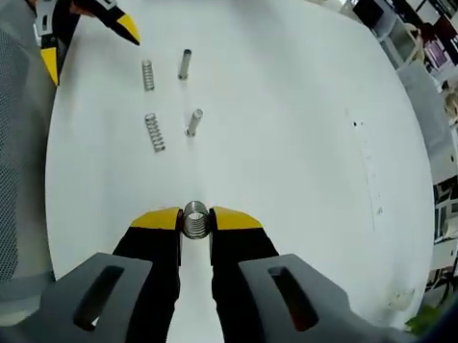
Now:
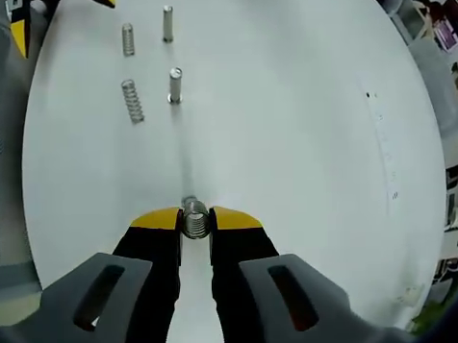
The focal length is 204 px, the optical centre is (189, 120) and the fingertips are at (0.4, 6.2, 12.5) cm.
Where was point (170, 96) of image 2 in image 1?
[187, 129]
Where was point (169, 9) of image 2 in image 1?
[188, 51]
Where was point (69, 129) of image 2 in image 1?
[94, 154]
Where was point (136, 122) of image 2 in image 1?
[158, 150]
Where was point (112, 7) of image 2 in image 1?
[136, 44]
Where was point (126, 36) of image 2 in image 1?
[146, 72]
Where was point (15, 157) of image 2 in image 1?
[38, 174]
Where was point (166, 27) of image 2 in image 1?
[183, 66]
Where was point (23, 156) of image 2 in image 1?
[46, 173]
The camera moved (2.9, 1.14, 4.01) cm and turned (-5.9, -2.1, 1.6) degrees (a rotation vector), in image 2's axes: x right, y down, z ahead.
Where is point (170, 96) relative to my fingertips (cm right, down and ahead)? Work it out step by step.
Same point in image 1: (187, 129)
Lens distortion: small
With the camera's turn undone = (187, 129) rotated by (5.9, 2.1, -1.6) degrees = (194, 108)
Disparity in x = 194 - 170 = 24 px
Pixels from centre = 194 - 189 = 5 px
Depth = (focal length * move right - pixels from centre * move ahead) / disparity = (204 * 2.9 - 5 * 4.01) / 24 = (591.6 - 20.05) / 24 = 571.55 / 24 = 23.8 cm
Right of the camera = (x - centre x) * depth / focal length = (170 - 189) * 23.8 / 204 = -2.2 cm
Down from the camera = (y - centre y) * depth / focal length = (96 - 120) * 23.8 / 204 = -2.8 cm
From the fingertips = (right, down, depth) - fingertips = (-2.2, -2.8, 23.8) - (0.4, 6.2, 12.5) = (-2.6, -9.0, 11.3) cm
If I closed now, would that point be between the fingertips? no
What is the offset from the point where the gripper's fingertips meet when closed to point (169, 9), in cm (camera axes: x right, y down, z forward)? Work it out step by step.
Same point in image 1: (188, 51)
Lens distortion: too large to triangulate
Depth by eye ~ 21.9 cm
Right of the camera ~ -2.3 cm
Down from the camera ~ -13.3 cm
From the fingertips = (right, down, depth) - fingertips = (-2.3, -13.3, 21.9) - (0.4, 6.2, 12.5) = (-2.7, -19.5, 9.4) cm
If I closed now, would that point be between the fingertips? no
